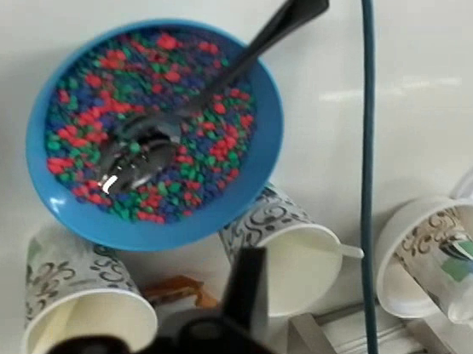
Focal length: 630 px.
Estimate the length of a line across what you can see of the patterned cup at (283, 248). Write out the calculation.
True size ~ 9.3 cm
Edges: (247, 211), (325, 292)
Size in pixels = sqrt((325 - 247)**2 + (292 - 211)**2) = 112 px
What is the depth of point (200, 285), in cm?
59.5
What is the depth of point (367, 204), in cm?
48.6
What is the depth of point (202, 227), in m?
0.491
